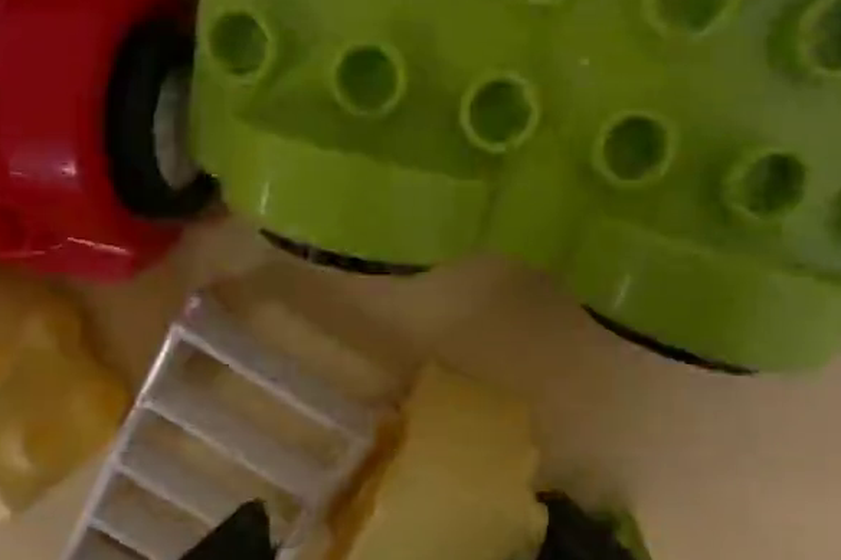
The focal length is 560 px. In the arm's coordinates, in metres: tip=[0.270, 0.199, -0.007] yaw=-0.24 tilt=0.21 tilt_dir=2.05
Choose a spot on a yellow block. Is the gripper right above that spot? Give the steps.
Yellow block: at (441, 498)
Spot straight below the gripper: (405, 527)
Gap right in the picture ≈ 0.006 m
Gap up in the picture ≈ 0.011 m
Picture right, in the arm's axes = (cos(yaw), sin(yaw)) = (cos(-0.24), sin(-0.24)) = (0.971, -0.238)
Picture up, in the arm's axes = (-sin(yaw), cos(yaw)) = (0.238, 0.971)
Move = gap right × picture right + gap up × picture up = 0.006 × (0.971, -0.238) + 0.011 × (0.238, 0.971) = (0.008, 0.009) m
Goal = tip + move = (0.270, 0.199) + (0.008, 0.009) = (0.278, 0.208) m
Length of the move = √(0.008² + 0.009²) = 0.012 m
Lined up (within 0.02 m)? 0.012 < 0.02, so yes
